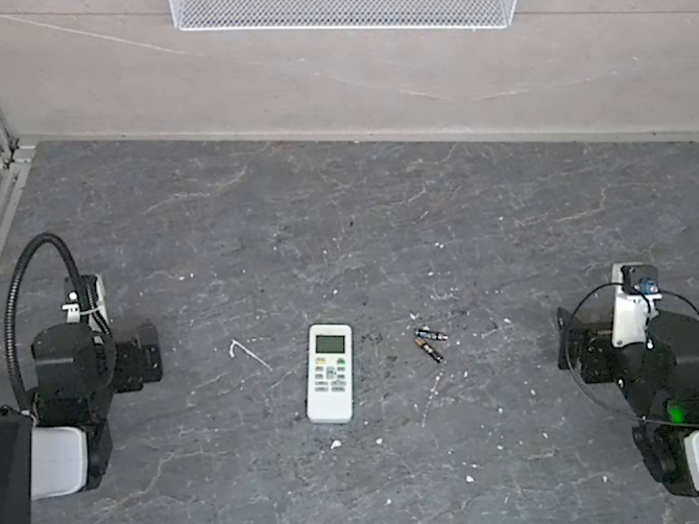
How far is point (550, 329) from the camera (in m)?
1.02
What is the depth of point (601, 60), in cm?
114.9
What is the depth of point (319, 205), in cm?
115.1
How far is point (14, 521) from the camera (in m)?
0.48
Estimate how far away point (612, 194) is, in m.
1.16
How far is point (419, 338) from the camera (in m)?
1.00
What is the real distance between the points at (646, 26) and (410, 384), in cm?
61.8
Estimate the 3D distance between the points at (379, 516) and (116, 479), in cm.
30.8
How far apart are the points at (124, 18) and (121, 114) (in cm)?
19.4
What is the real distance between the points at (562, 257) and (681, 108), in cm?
37.0
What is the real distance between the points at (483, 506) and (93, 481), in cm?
43.3
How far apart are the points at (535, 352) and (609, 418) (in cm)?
11.8
